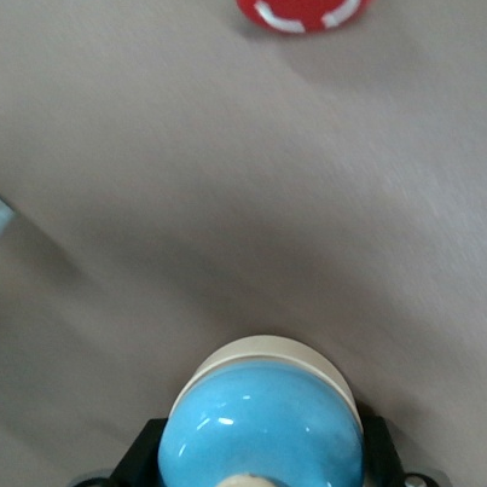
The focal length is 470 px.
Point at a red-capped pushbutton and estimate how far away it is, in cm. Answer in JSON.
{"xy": [287, 4], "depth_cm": 12.3}
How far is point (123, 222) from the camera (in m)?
0.152
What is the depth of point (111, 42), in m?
0.147
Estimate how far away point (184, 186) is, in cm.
14.9
